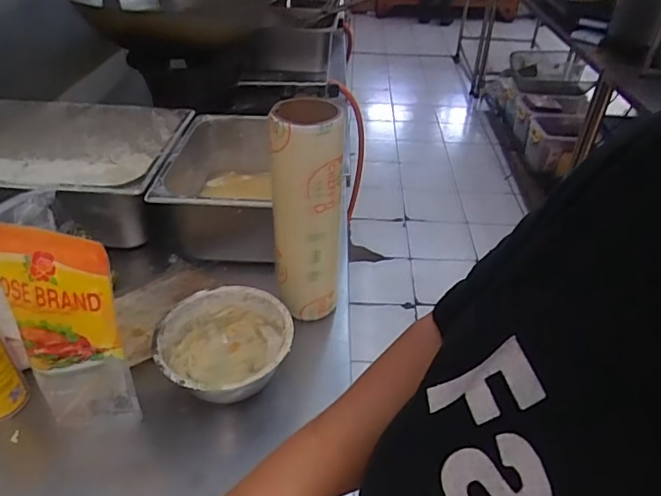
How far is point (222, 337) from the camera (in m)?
0.629
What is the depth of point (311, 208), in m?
0.660
